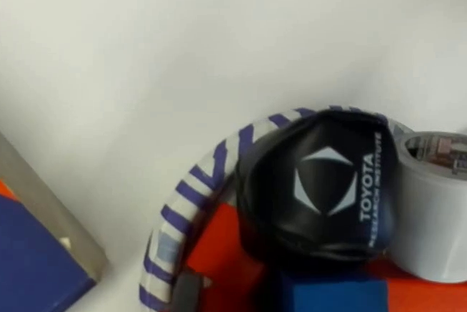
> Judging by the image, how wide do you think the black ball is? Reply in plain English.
The black ball is roughly 5.1 centimeters across.
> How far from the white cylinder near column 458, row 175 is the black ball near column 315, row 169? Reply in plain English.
The straight-line distance between the black ball near column 315, row 169 and the white cylinder near column 458, row 175 is 5.5 centimeters.
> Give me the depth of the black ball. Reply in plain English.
The camera is separated from the black ball by 16.6 centimeters.
